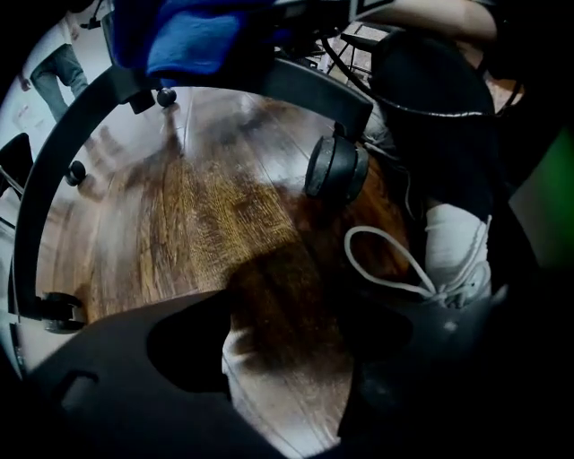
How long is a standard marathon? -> A standard marathon is about 42.2 kilometres long.
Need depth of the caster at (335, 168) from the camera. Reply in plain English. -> Around 98 millimeters.
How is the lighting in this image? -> Uneven, with glare and deep shadows
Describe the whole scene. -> A dark curved base on black wheels stands on a shiny brown wooden floor, with something bright blue above it. On the right is a person's leg in dark clothing with a white sock and a light shoelace or cord, and another person's legs are visible at the upper left. Dark gripper parts fill the bottom of the view.
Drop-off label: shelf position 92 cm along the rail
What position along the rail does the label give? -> 92 cm
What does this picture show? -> It shows a wide-angle view of a wooden floor with a black wheeled base, a person's leg and shoe nearby, and dark gripper parts at the bottom.
